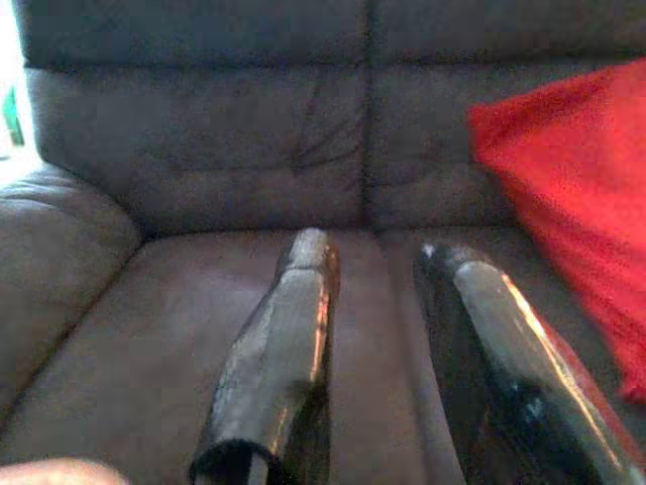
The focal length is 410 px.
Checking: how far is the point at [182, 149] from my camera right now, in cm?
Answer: 73.9cm
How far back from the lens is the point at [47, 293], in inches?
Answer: 21.4in
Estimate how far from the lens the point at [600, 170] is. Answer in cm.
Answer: 62.7cm
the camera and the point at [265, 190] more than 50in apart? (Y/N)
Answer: N
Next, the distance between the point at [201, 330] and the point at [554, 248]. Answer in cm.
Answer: 54.1cm
